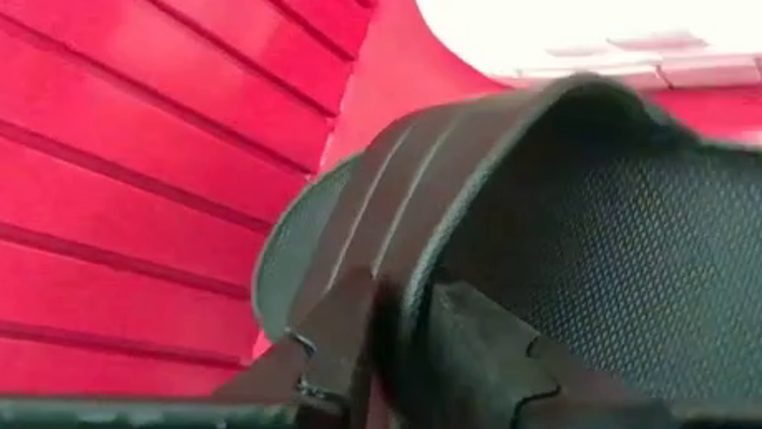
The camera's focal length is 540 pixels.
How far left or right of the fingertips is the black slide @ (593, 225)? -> right by 53 mm
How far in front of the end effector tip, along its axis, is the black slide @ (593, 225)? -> 31 mm
